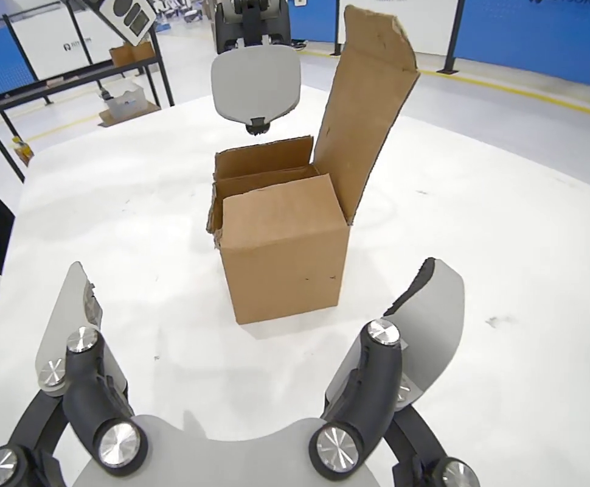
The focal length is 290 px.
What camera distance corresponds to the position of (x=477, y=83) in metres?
2.439

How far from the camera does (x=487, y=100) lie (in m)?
2.180

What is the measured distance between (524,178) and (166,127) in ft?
1.814

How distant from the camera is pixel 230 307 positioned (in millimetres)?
232

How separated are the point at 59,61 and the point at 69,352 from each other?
14.503 feet

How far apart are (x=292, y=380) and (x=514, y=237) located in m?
0.236

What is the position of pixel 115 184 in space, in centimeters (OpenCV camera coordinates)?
(-26.6, -8.4, 38.6)

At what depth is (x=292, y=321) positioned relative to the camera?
0.223 metres

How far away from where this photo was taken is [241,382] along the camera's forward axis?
0.188 meters

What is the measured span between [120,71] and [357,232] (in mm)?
1357

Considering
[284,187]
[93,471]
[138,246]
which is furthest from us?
[138,246]

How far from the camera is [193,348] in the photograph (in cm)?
20.5

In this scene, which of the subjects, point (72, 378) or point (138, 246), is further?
point (138, 246)

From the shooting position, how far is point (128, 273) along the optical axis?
0.853 ft

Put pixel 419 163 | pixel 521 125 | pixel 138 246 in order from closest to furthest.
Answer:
pixel 138 246, pixel 419 163, pixel 521 125

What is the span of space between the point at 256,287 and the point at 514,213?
267mm

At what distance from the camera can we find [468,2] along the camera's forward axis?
2.302 meters

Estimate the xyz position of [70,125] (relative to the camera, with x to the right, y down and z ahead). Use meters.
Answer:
(-2.033, -1.072, 2.284)

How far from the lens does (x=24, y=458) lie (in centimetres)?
5.4

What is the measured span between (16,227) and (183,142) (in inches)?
10.82

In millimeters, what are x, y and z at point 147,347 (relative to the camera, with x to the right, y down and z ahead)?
(-116, 82, 206)

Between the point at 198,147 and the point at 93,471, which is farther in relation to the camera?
the point at 198,147

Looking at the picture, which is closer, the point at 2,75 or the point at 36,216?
the point at 36,216
